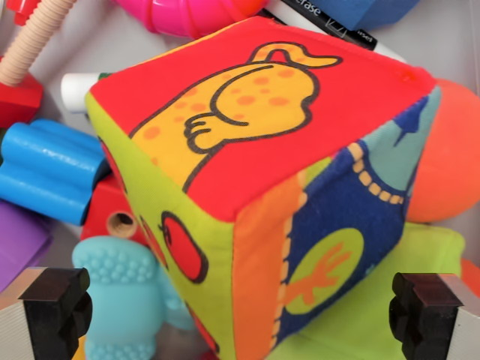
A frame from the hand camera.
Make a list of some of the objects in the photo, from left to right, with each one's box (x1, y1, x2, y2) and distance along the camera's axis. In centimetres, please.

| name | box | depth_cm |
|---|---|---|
| beige ribbed tube | [0, 0, 76, 86] | 15.7 |
| blue block | [0, 119, 110, 225] | 16.7 |
| purple block | [0, 200, 52, 292] | 17.4 |
| red wooden block | [0, 74, 43, 128] | 16.9 |
| dry erase marker | [61, 73, 110, 113] | 17.5 |
| light blue rubber toy | [73, 236, 194, 360] | 17.3 |
| red wooden block | [80, 175, 148, 245] | 17.3 |
| colorful fabric cube | [86, 18, 440, 360] | 8.5 |
| pink plastic toy | [114, 0, 268, 38] | 15.3 |
| dry erase marker | [265, 0, 406, 62] | 16.3 |
| lime green fabric block | [268, 224, 464, 360] | 13.5 |
| orange ball | [407, 80, 480, 223] | 14.2 |

